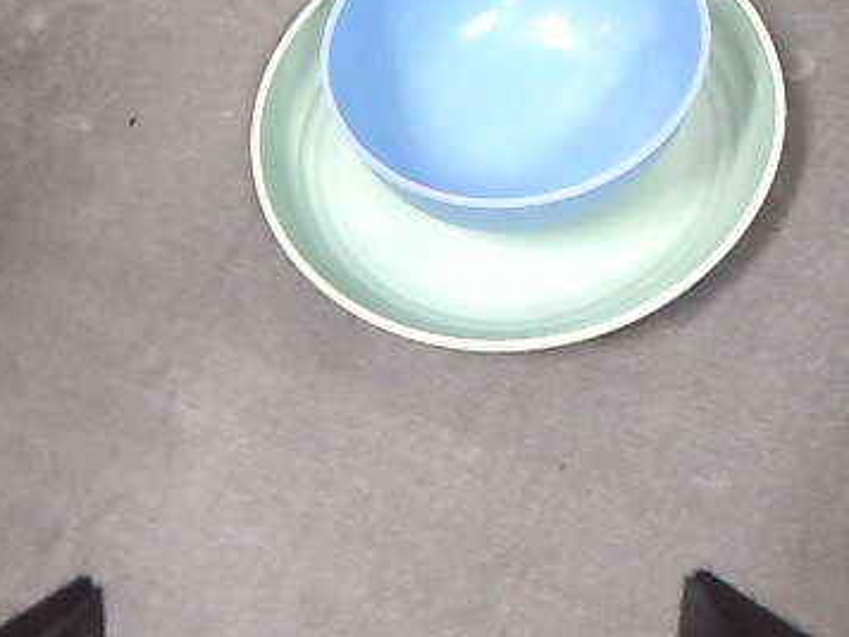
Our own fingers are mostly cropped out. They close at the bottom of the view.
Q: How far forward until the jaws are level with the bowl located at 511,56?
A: 355mm
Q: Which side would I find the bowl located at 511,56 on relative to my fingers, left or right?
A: right
